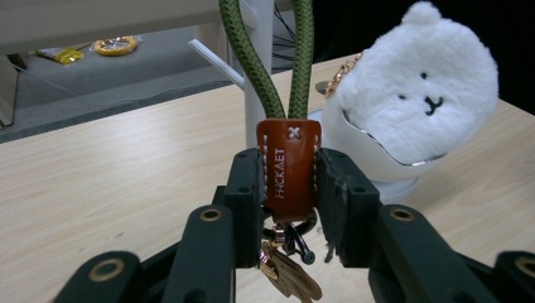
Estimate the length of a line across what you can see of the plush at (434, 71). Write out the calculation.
Real size ≈ 12.6 cm
Edges: (379, 142), (469, 29)
Size in the image = √((469 - 379)² + (142 - 29)²) = 144 px
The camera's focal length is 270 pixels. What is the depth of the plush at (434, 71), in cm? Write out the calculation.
Distance = focal length × real size / size in the image = 270 × 12.6 / 144 = 23.6 cm
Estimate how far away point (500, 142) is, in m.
0.40
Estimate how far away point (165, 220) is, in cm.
27.3
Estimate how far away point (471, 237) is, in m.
0.28
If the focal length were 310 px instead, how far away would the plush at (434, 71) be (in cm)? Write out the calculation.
Distance = focal length × real size / size in the image = 310 × 12.6 / 144 = 27.1 cm
